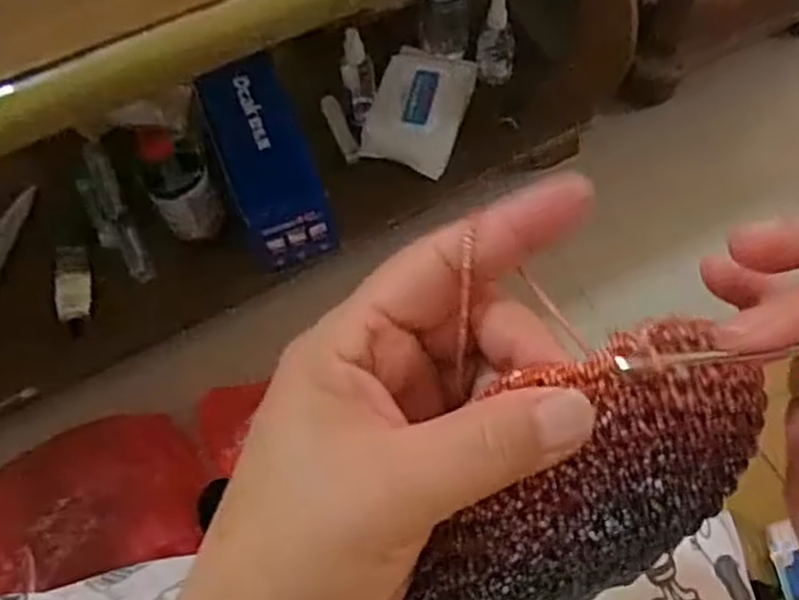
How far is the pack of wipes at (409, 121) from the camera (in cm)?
90.4
